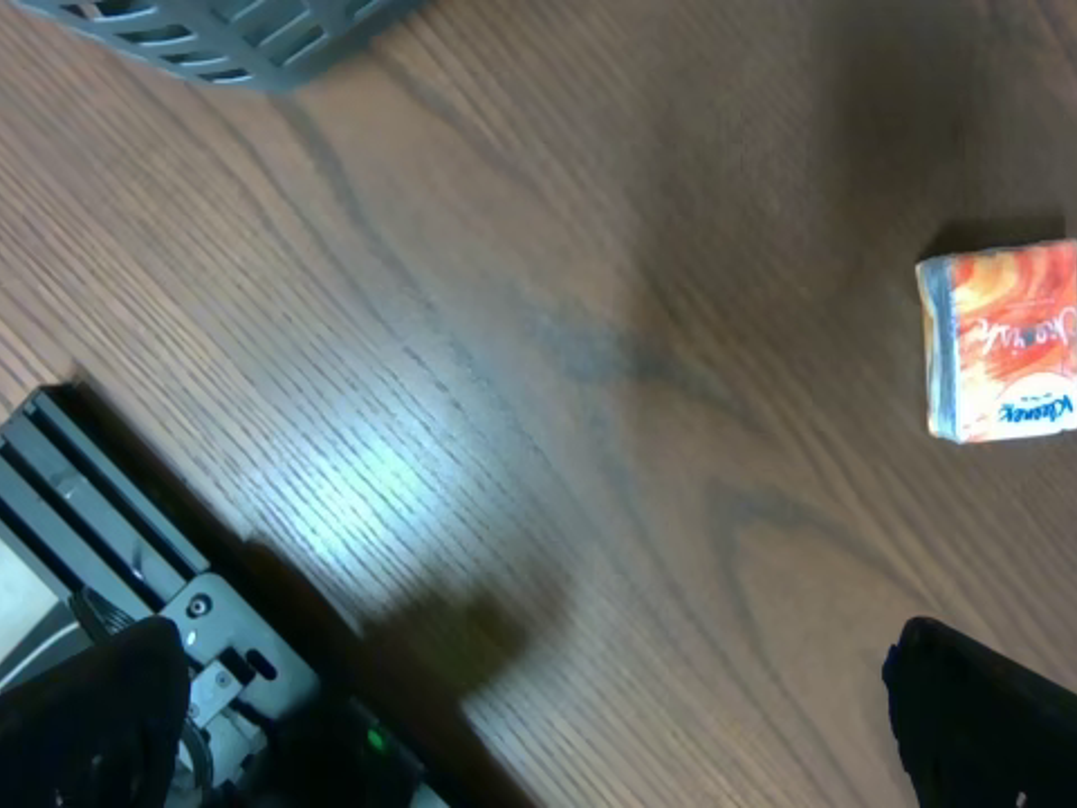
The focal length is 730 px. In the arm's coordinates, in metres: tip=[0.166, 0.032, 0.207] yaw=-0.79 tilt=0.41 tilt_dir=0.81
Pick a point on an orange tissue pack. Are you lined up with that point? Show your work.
Orange tissue pack: pixel (1001, 292)
Going straight down, the gripper lands at: (533, 458)
Error right in the picture ≈ 0.175 m
Error up in the picture ≈ 0.069 m
Picture right, in the arm's axes = (cos(yaw), sin(yaw)) = (cos(-0.79), sin(-0.79)) = (0.704, -0.710)
Picture up, in the arm's axes = (-sin(yaw), cos(yaw)) = (0.710, 0.704)
Move = error right × picture right + error up × picture up = 0.175 × (0.704, -0.710) + 0.069 × (0.710, 0.704) = (0.172, -0.076) m
New position = tip + move = (0.166, 0.032) + (0.172, -0.076) = (0.338, -0.044) m
Distance to move = √(0.172² + (-0.076)²) = 0.188 m
Lined up (within 0.02 m)? 0.188 ≥ 0.02, so no
